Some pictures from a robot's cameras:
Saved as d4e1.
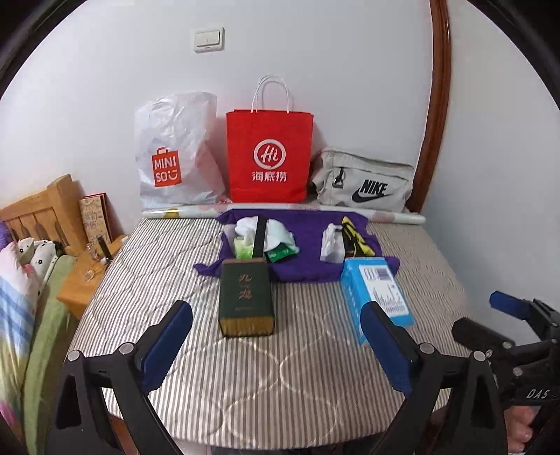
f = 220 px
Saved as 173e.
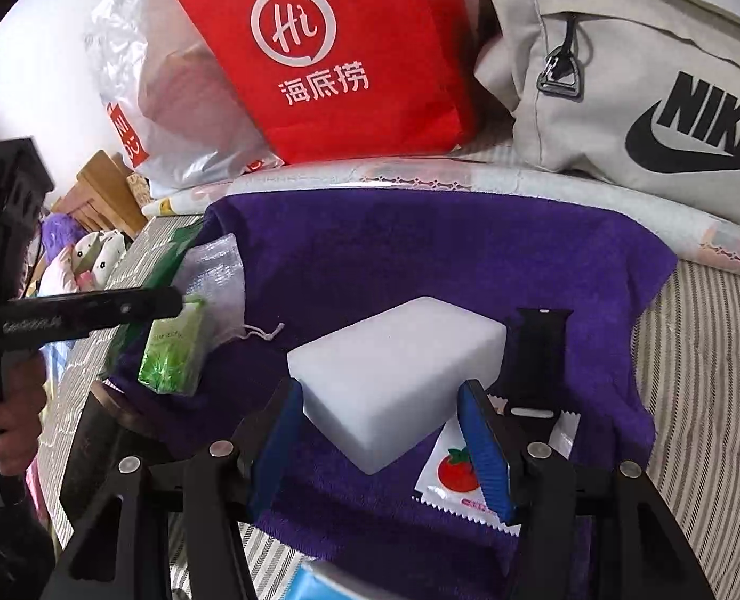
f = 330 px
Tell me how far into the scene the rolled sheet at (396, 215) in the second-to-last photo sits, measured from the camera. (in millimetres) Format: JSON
{"estimate_mm": 590}

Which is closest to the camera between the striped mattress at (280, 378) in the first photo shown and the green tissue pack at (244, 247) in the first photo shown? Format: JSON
{"estimate": "striped mattress"}

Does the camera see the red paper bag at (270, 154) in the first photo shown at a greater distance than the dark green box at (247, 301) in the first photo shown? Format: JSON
{"estimate": true}

